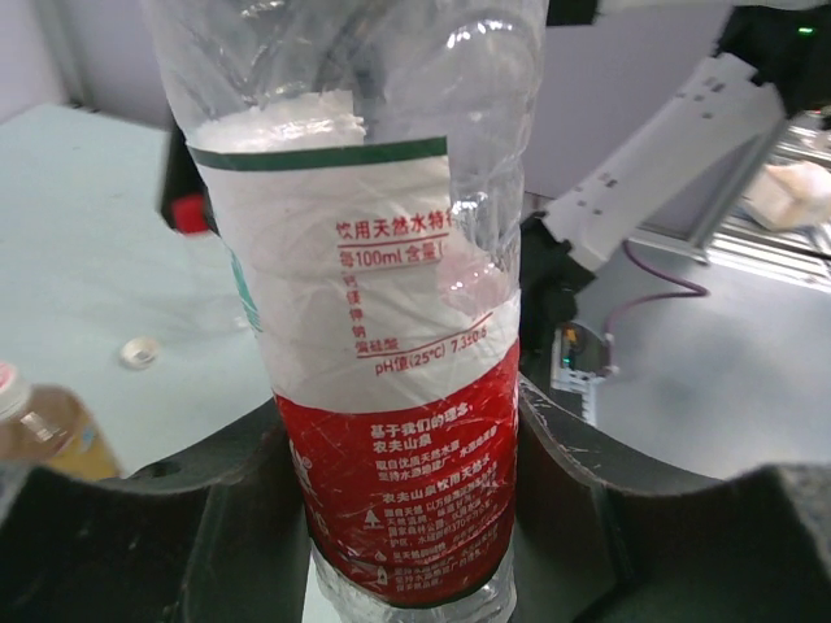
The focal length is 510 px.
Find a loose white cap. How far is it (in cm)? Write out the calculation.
Location: (139, 351)
Endpoints: (120, 353), (157, 353)
Size in pixels = 157 - 120 = 37 px
Actual size: about 3.4 cm
Distance = focal length * actual size / size in pixels = 510 * 3.4 / 37 = 46.9 cm
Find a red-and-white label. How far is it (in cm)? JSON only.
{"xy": [391, 427], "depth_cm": 8.2}
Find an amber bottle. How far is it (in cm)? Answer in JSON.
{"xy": [42, 439], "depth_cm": 28.0}
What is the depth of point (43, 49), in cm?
78.1
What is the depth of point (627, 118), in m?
0.695
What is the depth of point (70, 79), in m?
0.824
